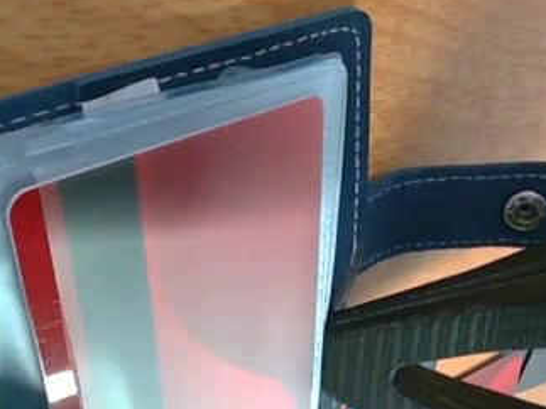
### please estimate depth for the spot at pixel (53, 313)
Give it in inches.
3.3in

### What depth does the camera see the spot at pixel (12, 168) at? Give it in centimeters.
7.4cm

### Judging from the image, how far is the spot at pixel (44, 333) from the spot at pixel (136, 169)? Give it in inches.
1.0in

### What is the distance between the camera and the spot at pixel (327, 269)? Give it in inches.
5.0in

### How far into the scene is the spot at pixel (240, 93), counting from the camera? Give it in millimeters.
95mm

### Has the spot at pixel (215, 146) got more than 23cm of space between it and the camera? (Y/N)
N

